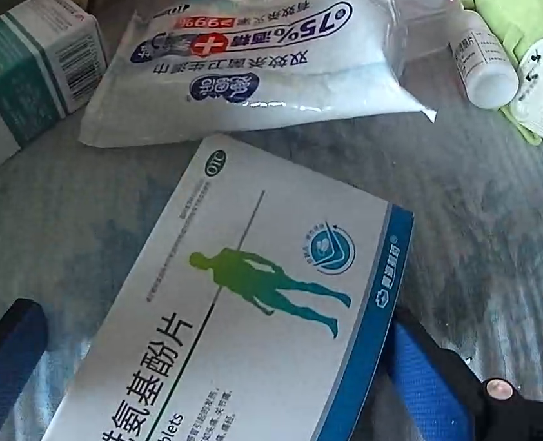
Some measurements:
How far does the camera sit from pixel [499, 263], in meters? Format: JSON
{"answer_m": 0.135}
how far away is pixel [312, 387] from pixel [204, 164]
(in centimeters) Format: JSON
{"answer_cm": 6.8}
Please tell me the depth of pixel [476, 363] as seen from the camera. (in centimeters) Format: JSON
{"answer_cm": 11.8}
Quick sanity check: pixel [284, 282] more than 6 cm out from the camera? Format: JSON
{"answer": true}
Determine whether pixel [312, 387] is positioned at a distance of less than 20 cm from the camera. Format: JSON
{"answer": true}
